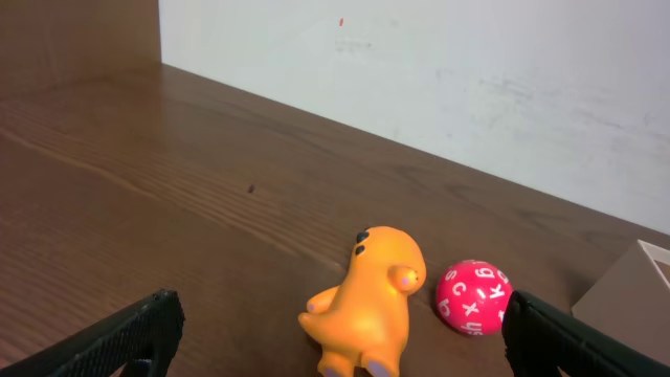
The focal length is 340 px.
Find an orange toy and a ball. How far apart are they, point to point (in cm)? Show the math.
Orange toy: at (357, 318), depth: about 22.1 cm
Ball: at (475, 289), depth: about 28.2 cm
Offset in the image plane: about 10.2 cm
Depth offset = 28.2 - 22.1 = 6.1 cm
Straight-line distance = sqrt(offset in the image plane^2 + depth offset^2) = sqrt(10.2^2 + 6.1^2) = 11.9 cm
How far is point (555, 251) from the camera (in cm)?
44.5
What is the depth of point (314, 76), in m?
0.604
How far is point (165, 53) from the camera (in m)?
0.672
